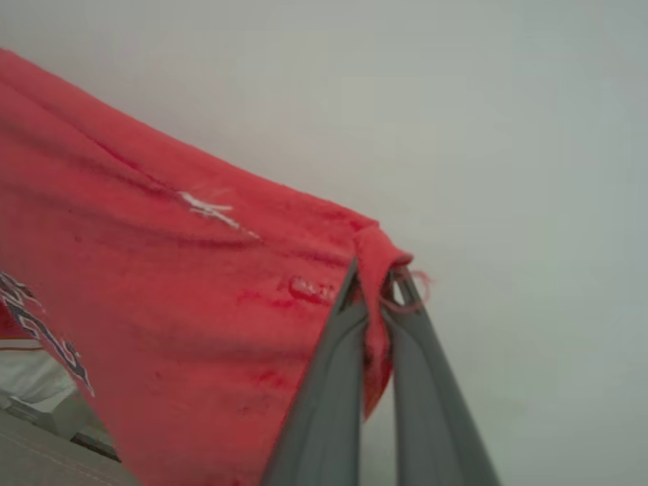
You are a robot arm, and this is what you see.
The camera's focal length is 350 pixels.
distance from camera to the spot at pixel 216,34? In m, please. 0.243 m
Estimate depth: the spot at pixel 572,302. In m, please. 0.251 m
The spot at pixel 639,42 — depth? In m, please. 0.174 m
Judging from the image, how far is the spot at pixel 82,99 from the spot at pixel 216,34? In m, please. 0.097 m
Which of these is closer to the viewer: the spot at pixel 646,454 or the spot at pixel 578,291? The spot at pixel 578,291
